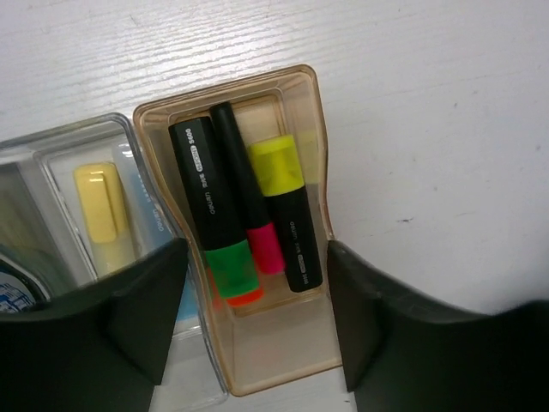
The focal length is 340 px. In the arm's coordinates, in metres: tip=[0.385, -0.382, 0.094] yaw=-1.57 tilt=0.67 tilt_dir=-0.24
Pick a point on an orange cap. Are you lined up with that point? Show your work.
Orange cap: at (246, 297)
Spot straight below the gripper: (243, 217)
Error right in the image ≈ 0.001 m
Error up in the image ≈ -0.052 m
Image right, in the arm's axes = (cos(yaw), sin(yaw)) = (cos(-1.57), sin(-1.57)) = (0.001, -1.000)
Image up, in the arm's axes = (-sin(yaw), cos(yaw)) = (1.000, 0.001)
Move = error right × image right + error up × image up = 0.001 × (0.001, -1.000) + (-0.052) × (1.000, 0.001) = (-0.052, -0.001) m
Goal = tip + move = (0.385, -0.382) + (-0.052, -0.001) = (0.333, -0.383) m
Length of the move = √((-0.052)² + (-0.001)²) = 0.052 m
Lined up (within 0.02 m)? 0.052 ≥ 0.02, so no
